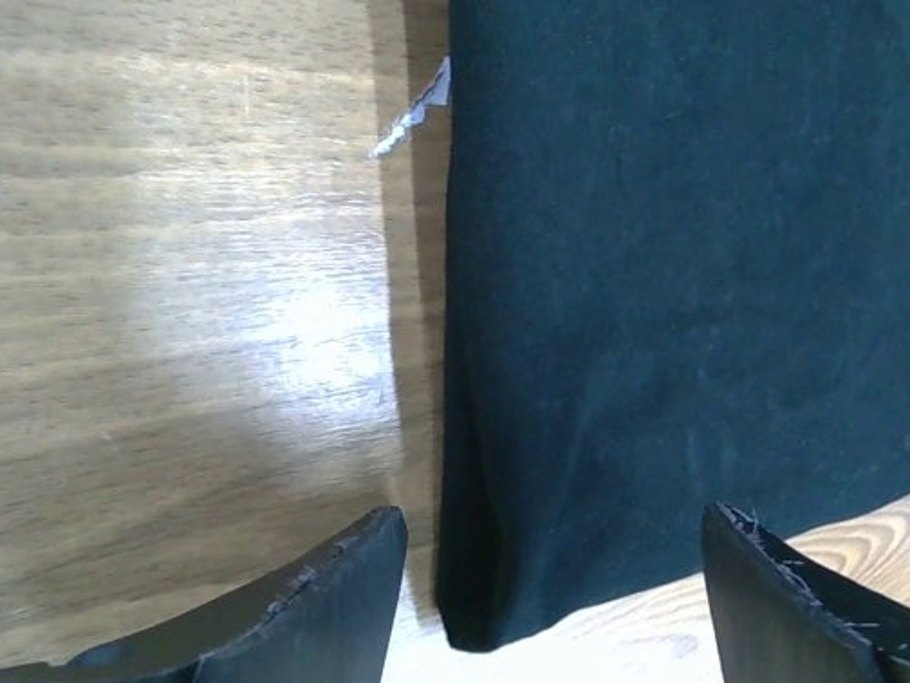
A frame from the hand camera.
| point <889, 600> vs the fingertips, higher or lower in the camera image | lower |
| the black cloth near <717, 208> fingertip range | 9.7 centimetres |
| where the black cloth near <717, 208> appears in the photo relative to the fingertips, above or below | above |
